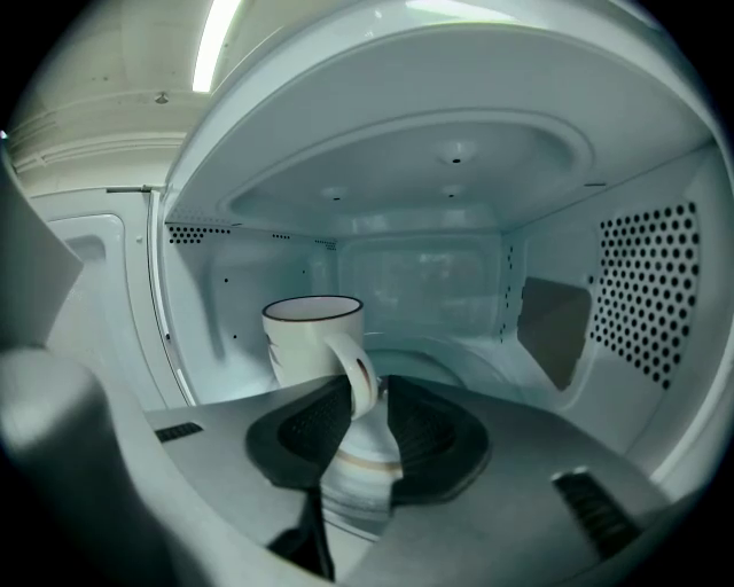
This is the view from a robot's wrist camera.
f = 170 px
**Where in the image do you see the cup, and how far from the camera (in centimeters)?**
(309, 338), 9.3 cm

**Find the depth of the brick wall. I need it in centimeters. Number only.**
no brick wall in this image

